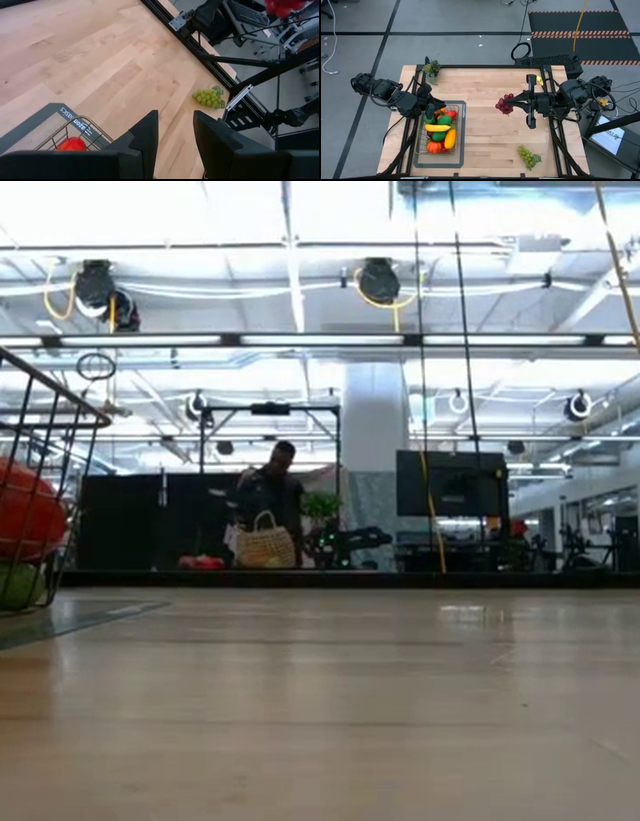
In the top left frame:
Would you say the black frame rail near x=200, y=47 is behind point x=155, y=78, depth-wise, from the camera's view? Yes.
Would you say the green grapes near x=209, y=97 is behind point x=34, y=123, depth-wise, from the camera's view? Yes.
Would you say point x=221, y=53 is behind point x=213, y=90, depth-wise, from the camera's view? Yes.
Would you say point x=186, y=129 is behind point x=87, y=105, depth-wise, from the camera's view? Yes.
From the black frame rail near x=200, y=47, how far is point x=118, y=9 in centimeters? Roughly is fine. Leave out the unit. 39
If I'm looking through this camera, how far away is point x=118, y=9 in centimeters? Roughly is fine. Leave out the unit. 62
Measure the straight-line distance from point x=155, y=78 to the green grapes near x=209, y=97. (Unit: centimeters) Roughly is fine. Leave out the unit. 22
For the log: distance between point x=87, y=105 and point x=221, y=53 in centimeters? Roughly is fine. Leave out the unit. 266
